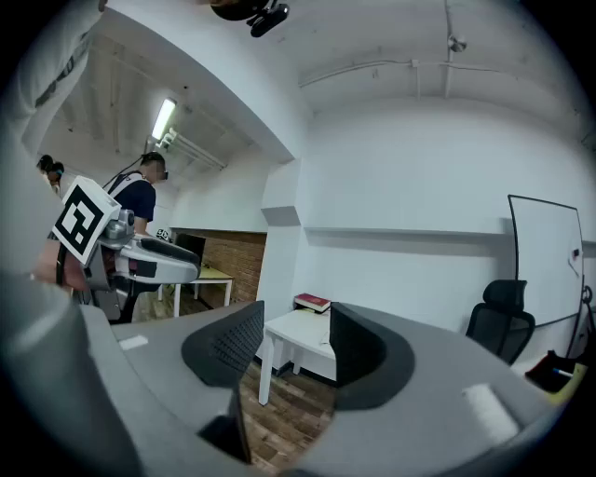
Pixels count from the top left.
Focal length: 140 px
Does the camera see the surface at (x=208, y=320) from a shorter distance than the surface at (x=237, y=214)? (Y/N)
Y.
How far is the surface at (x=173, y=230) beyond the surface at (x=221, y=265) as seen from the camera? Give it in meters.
1.88 metres behind.
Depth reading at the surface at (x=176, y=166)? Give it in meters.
2.99 metres.
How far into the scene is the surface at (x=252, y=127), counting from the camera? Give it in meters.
Approximately 0.91 metres.
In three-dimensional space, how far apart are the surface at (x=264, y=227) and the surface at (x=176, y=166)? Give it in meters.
approx 3.86 metres
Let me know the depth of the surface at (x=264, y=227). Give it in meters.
It's roughly 1.52 metres from the lens.
